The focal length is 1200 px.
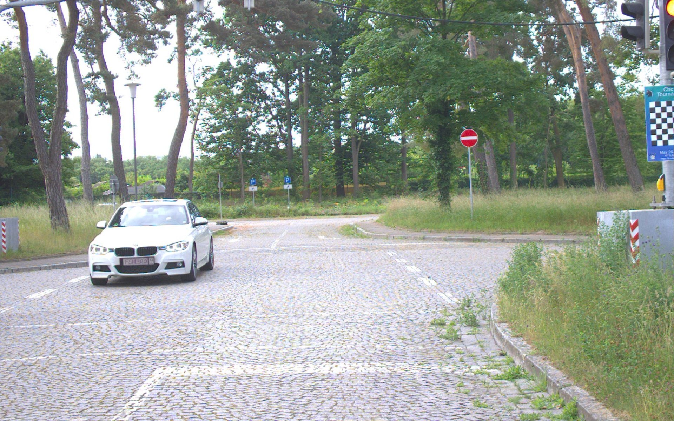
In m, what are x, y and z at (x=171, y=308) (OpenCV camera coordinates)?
(-2.22, 1.38, 16.37)

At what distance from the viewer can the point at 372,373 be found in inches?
400

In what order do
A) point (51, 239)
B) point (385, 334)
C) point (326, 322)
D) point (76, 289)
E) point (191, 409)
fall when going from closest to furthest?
point (191, 409), point (385, 334), point (326, 322), point (76, 289), point (51, 239)

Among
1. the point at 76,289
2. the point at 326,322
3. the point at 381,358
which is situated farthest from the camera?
the point at 76,289

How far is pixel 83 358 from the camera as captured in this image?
38.0 ft

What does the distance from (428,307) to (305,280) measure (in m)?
5.21

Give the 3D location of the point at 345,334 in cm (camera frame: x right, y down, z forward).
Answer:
(11, 136, 1281)

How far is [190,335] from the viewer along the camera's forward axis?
12984mm

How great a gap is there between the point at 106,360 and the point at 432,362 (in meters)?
3.10

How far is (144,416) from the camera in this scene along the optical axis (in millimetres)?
8367

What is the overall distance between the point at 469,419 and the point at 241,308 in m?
7.97

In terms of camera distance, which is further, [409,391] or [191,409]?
[409,391]

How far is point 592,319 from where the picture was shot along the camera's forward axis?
400 inches

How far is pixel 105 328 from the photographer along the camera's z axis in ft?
46.8

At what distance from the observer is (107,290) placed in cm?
1977

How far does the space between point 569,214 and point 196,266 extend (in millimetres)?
17426

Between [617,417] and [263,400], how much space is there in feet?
8.49

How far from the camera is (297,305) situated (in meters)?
16.1

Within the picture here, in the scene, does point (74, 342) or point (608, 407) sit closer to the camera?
point (608, 407)

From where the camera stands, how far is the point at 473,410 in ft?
28.0

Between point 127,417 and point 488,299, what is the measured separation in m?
9.09

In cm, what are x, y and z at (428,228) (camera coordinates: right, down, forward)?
(330, 79, 4220)
